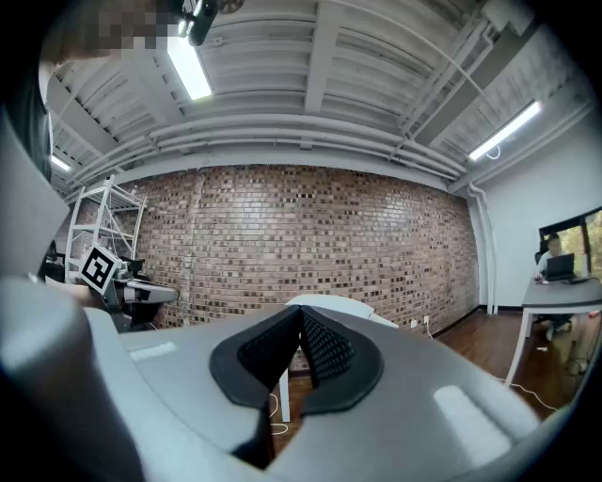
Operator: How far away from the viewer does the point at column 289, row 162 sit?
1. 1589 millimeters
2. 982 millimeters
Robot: 1.
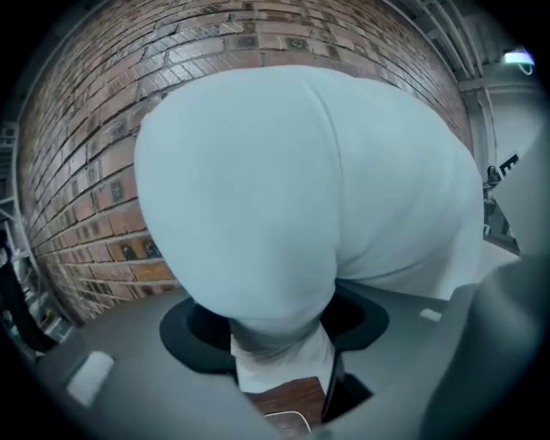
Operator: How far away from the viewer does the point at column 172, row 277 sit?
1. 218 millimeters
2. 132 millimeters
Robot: 1.
